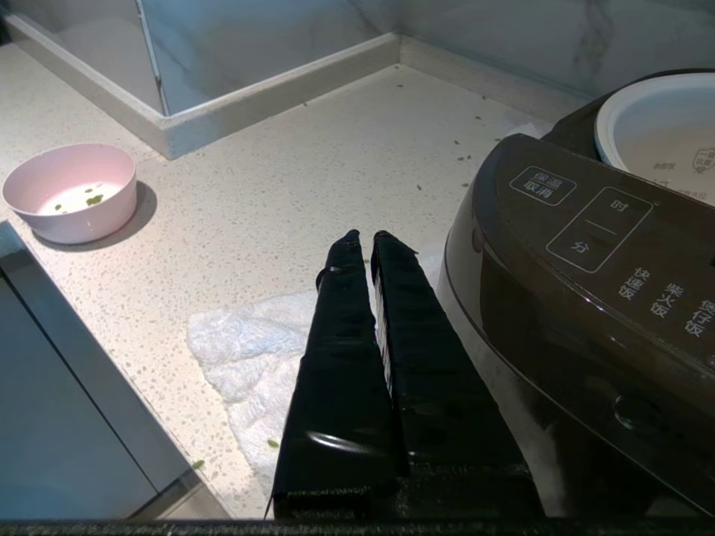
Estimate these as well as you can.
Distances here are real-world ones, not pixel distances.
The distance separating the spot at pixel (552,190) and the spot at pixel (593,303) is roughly 5.4 cm.
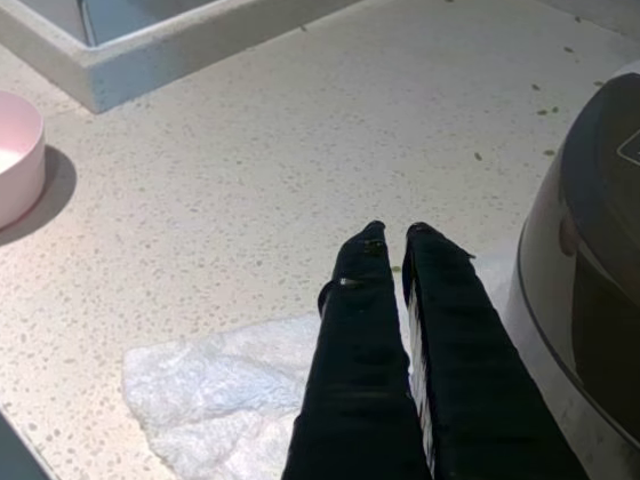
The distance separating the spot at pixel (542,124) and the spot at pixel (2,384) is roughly 39.8 cm.
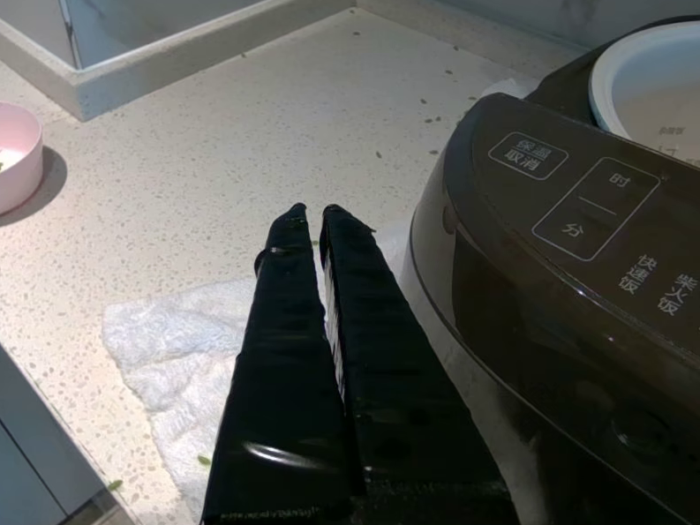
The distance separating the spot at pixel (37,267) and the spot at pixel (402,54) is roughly 46.0 cm.
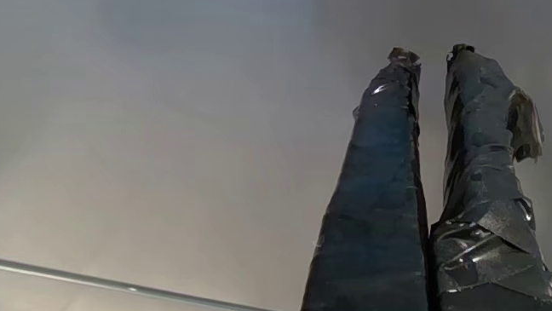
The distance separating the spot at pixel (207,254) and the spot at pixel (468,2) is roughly 21.0 cm.
